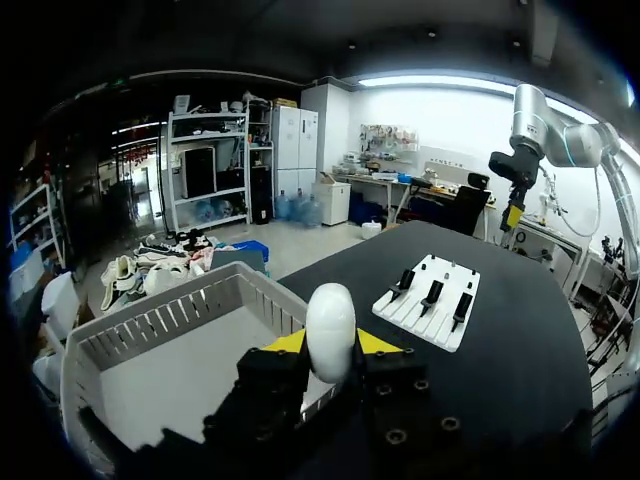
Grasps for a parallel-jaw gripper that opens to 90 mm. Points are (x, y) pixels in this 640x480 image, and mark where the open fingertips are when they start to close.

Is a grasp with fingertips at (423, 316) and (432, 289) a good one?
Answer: Yes

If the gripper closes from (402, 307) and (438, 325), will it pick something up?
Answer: No

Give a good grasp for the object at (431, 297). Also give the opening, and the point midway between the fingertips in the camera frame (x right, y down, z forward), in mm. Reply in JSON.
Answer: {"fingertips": [[419, 298], [440, 307]], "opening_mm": 43, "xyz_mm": [166, 89, 336]}

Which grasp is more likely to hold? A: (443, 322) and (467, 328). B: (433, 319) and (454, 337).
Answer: A

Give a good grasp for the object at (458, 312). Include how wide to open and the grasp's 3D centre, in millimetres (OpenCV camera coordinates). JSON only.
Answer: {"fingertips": [[448, 312], [469, 321]], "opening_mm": 42, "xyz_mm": [209, 110, 301]}

